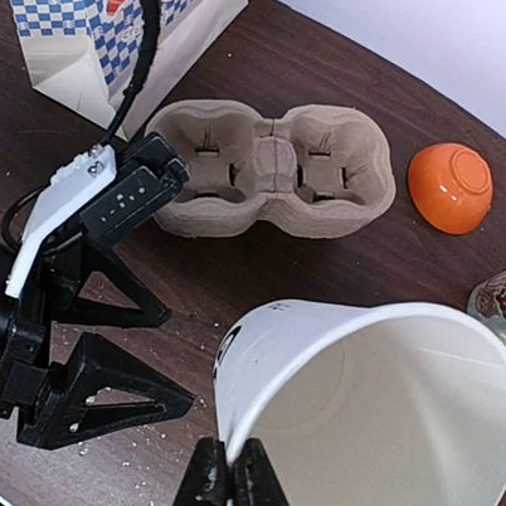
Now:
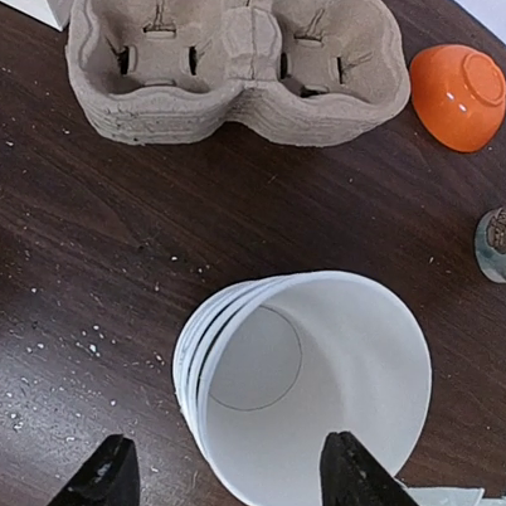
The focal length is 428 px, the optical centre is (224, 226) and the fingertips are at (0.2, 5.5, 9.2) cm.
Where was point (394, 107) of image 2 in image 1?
[381, 207]
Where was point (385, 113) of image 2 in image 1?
[374, 213]
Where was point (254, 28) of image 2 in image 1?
[276, 153]
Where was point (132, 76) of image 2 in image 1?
[187, 185]
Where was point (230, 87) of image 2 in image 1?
[259, 199]
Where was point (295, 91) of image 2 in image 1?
[307, 198]
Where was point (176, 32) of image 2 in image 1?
[219, 152]
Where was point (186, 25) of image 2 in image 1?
[227, 147]
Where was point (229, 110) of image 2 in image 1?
[259, 213]
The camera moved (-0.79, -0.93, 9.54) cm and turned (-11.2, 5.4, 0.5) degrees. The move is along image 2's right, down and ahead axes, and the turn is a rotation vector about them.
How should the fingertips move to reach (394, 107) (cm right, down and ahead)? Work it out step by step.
Match in image 1: (381, 207)
Lens distortion: too large to triangulate
Depth by eye ~ 24.8 cm
Right of the camera ~ 10.7 cm
Down from the camera ~ -7.5 cm
Offset = (right, down, depth) - fingertips = (10.7, -7.5, 24.8) - (0.2, 5.5, 9.2) = (10.5, -13.0, 15.6) cm
Would closing now pinch that exact spot? no
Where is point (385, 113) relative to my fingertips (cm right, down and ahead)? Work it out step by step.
Match in image 1: (374, 213)
Lens distortion: too large to triangulate
Depth by eye ~ 24.5 cm
Right of the camera ~ 10.0 cm
Down from the camera ~ -7.0 cm
Offset = (right, down, depth) - fingertips = (10.0, -7.0, 24.5) - (0.2, 5.5, 9.2) = (9.8, -12.5, 15.3) cm
Would closing now pinch that exact spot? no
